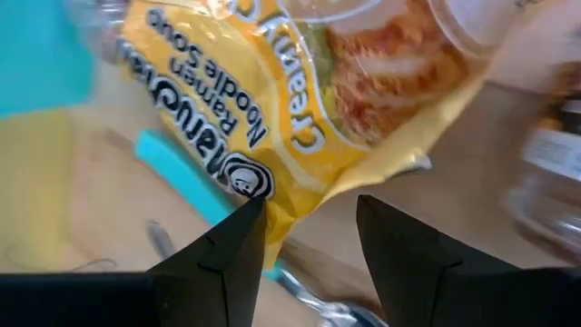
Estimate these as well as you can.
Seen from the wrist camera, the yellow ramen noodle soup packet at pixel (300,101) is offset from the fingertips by 7 mm left.
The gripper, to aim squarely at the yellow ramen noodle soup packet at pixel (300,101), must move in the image up.
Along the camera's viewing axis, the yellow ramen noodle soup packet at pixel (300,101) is 93 mm out.
